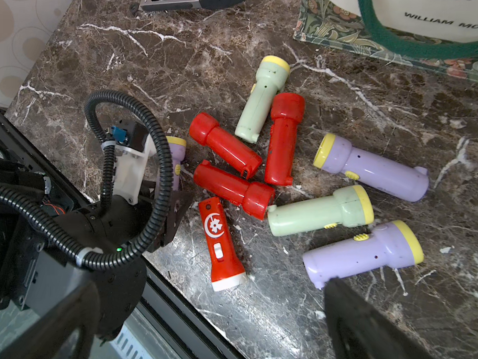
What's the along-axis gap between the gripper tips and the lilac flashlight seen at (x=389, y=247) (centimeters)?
12.8

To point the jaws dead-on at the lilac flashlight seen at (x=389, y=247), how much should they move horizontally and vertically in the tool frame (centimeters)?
right: 19.7; down: 10.7

